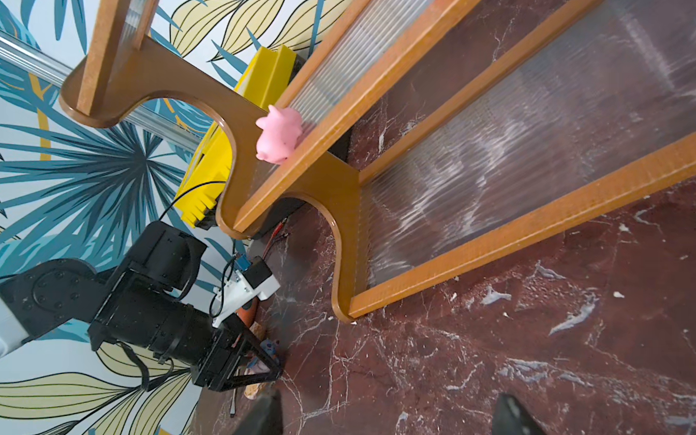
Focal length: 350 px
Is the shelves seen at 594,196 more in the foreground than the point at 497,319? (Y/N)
Y
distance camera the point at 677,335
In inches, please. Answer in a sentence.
Relative to the camera, the point at 677,335 sits at a depth of 6.5 inches.
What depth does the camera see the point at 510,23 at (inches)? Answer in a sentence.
From the lens, the point at 510,23 is about 14.4 inches away.
